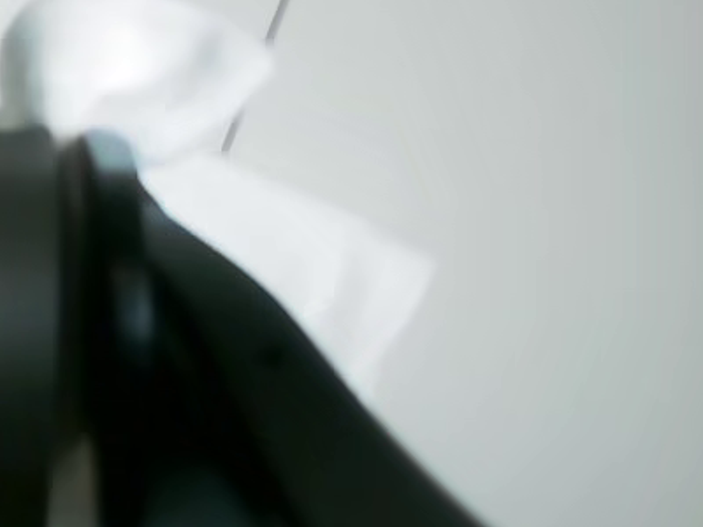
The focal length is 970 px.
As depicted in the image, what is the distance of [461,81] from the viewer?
0.239 m

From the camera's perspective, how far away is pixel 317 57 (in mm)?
216

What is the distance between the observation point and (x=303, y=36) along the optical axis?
214 millimetres

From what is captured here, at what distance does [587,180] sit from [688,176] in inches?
1.27

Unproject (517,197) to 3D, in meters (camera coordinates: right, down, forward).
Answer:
(0.036, -0.015, 0.250)

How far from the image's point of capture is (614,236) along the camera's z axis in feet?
0.880

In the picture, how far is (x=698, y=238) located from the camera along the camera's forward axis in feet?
0.933

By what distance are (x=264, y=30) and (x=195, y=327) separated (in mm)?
133

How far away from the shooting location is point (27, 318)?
8.8 cm

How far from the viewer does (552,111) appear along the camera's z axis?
0.834ft

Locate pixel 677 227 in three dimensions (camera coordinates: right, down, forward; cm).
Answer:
(7.8, -0.9, 28.0)

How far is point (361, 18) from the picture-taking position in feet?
0.728

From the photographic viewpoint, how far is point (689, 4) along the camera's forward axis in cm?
27.6

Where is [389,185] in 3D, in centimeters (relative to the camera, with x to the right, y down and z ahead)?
(0.7, -1.8, 23.0)

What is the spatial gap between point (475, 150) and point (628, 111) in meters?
0.047
